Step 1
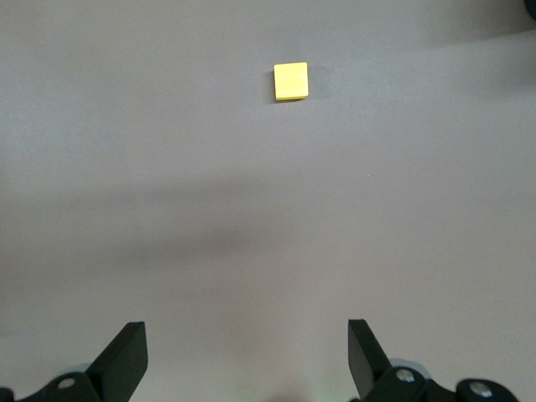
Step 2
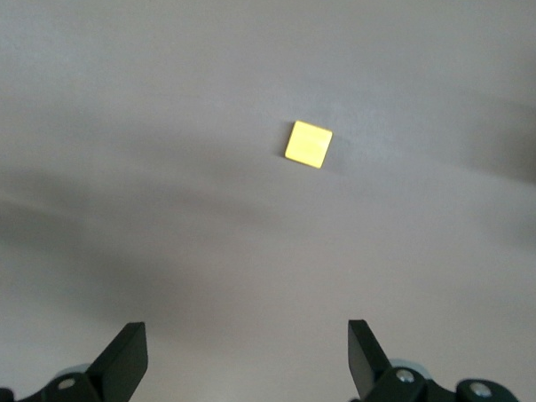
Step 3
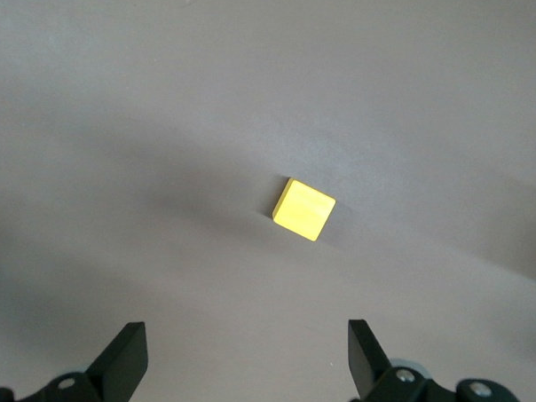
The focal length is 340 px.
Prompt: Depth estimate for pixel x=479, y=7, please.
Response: Looks like 14.6 inches.

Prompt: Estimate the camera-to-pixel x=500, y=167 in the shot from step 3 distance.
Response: That's 15.4 inches.

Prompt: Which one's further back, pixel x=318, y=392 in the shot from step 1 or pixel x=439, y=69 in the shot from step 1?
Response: The farther one is pixel x=318, y=392 in the shot from step 1.

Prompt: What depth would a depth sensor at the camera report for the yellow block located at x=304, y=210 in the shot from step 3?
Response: Roughly 13.7 inches from the viewpoint.

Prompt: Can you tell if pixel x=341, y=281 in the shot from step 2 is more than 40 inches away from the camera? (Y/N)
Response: N

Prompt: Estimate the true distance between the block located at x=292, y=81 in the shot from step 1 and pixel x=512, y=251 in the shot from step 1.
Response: Roughly 19.7 inches.

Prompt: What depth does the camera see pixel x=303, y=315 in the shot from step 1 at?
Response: The depth is 25.7 inches.

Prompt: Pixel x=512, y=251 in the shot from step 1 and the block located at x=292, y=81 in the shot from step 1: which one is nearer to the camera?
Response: The block located at x=292, y=81 in the shot from step 1 is closest.

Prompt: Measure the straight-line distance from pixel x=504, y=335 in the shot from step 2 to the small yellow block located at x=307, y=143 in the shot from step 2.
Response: It's about 17.1 inches.

